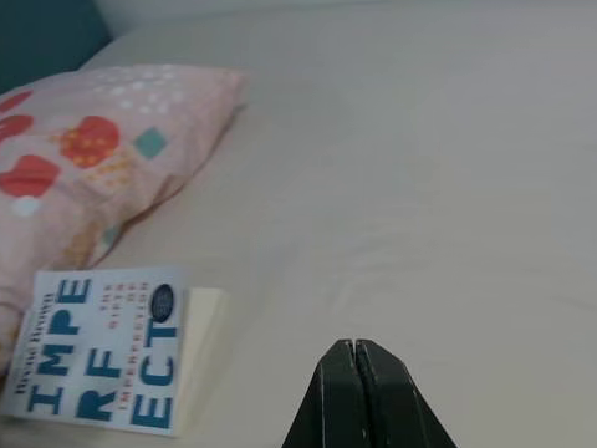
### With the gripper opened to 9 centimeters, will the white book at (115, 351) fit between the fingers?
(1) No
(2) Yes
1

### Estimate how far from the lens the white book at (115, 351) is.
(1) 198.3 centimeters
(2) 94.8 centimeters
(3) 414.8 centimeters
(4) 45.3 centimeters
4

